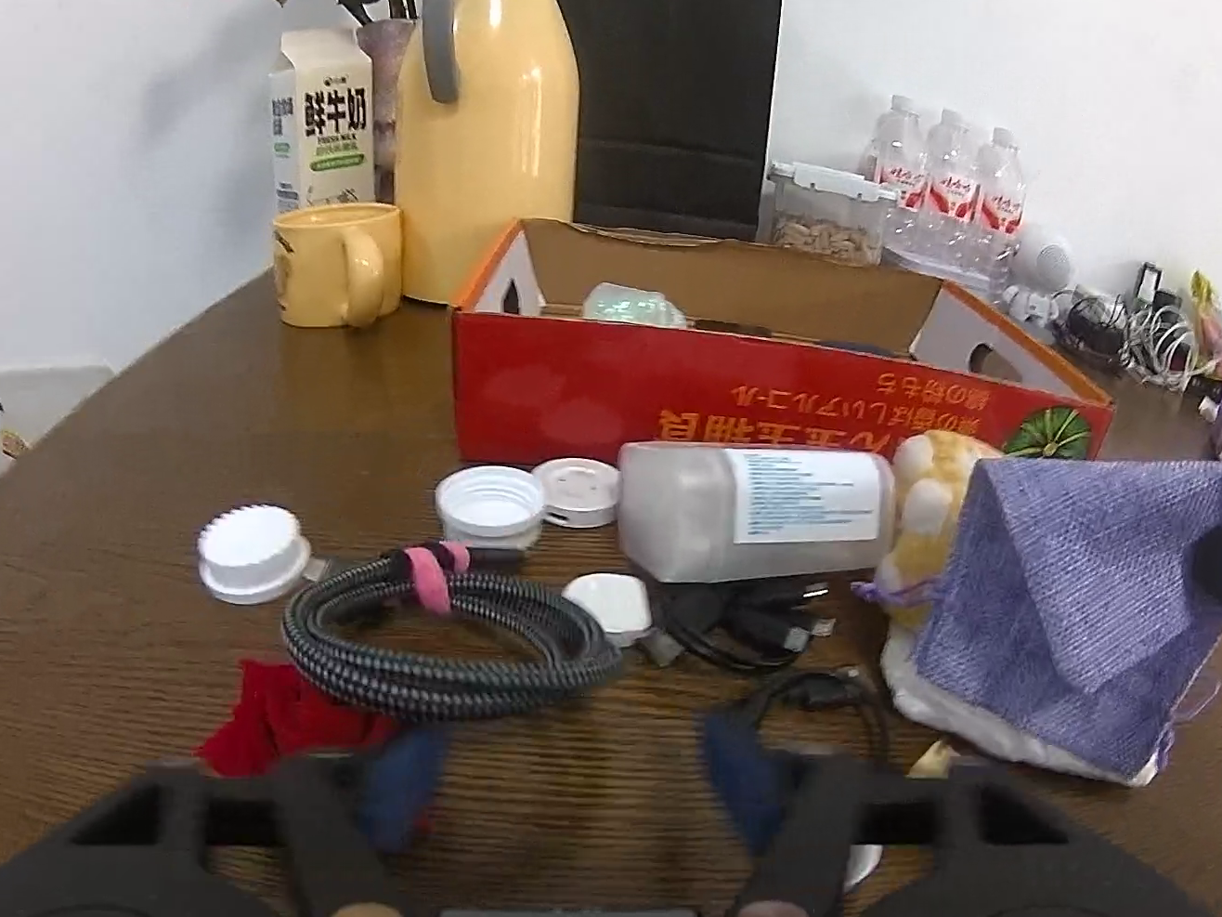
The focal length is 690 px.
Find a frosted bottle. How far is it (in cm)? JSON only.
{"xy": [754, 509], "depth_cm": 20.4}
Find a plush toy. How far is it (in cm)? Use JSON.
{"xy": [940, 486], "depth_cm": 20.6}
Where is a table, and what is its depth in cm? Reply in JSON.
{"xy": [67, 579], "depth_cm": 22.7}
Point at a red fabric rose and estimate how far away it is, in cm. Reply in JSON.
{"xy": [280, 718], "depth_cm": 17.7}
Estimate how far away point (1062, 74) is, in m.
0.499
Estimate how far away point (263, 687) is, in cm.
18.6
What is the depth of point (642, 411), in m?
0.286
